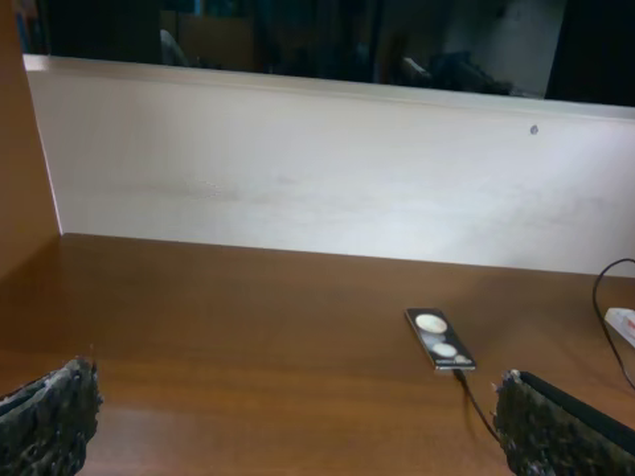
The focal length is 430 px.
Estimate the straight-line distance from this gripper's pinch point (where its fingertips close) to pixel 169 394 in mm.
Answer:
553

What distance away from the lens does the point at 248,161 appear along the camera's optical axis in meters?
0.931

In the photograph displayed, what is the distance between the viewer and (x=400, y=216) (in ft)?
3.281

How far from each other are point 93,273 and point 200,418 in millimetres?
450

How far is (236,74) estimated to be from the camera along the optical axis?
86.2 centimetres

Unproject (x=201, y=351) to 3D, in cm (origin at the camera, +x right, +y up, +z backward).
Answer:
(-18.1, -17.6, -66.5)

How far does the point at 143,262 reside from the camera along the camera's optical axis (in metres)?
0.901

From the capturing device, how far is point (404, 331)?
2.512ft

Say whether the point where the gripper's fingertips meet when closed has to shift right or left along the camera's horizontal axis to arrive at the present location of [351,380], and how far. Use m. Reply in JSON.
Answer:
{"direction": "right", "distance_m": 0.053}

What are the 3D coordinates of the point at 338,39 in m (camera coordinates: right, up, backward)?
(0.041, 0.402, -0.866)

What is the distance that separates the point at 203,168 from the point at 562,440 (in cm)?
92.3

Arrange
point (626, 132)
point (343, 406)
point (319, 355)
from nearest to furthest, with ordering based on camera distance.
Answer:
1. point (343, 406)
2. point (319, 355)
3. point (626, 132)

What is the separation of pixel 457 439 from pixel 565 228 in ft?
2.255

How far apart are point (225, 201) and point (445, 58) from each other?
0.557 metres

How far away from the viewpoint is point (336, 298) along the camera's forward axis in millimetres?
847

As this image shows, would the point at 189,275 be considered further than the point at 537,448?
Yes

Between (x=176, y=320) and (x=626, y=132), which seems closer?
(x=176, y=320)

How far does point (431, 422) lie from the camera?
0.579 m

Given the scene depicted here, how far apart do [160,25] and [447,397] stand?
857 millimetres

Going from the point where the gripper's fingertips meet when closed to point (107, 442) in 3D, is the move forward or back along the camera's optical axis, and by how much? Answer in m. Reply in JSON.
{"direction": "forward", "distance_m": 0.405}

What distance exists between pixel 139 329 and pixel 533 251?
2.955 ft

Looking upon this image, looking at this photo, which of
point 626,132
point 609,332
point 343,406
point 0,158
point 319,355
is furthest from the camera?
point 626,132

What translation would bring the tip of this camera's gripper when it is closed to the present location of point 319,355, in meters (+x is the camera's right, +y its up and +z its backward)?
(0.006, -0.153, -0.591)

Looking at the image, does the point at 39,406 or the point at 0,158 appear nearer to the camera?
the point at 39,406

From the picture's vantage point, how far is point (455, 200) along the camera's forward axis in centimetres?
99.0

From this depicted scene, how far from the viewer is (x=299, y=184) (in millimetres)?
958

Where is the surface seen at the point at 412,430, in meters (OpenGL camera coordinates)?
(0.124, -0.252, -0.564)
